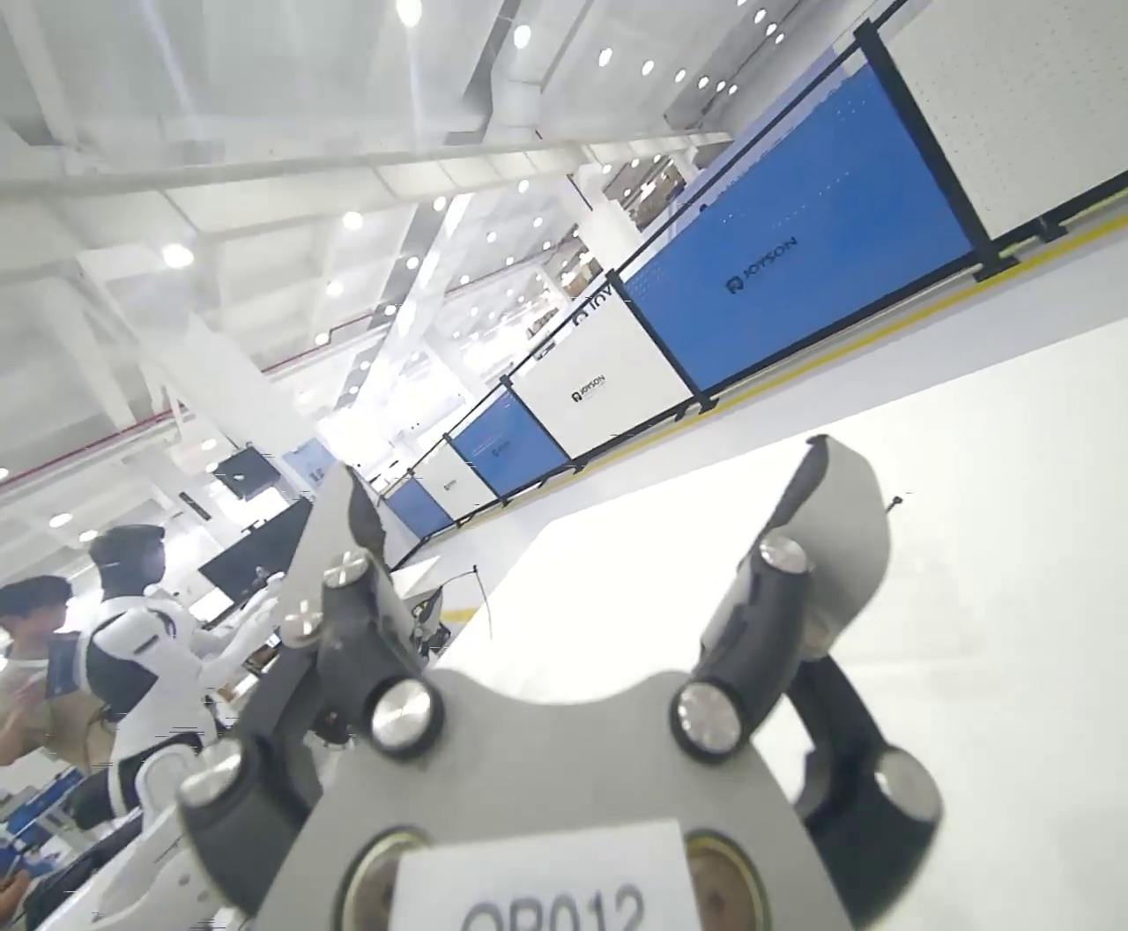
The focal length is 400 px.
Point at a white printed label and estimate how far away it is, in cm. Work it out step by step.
Position in the image: (538, 882)
Endpoints: (396, 875), (689, 875)
Size in pixels = 689 − 396 = 293 px
Actual size ≈ 3.4 cm
Depth = focal length × actual size / size in pixels = 400 × 3.4 / 293 = 4.6 cm
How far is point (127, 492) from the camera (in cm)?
374.1
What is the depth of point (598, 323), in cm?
241.1
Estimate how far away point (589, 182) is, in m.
5.003
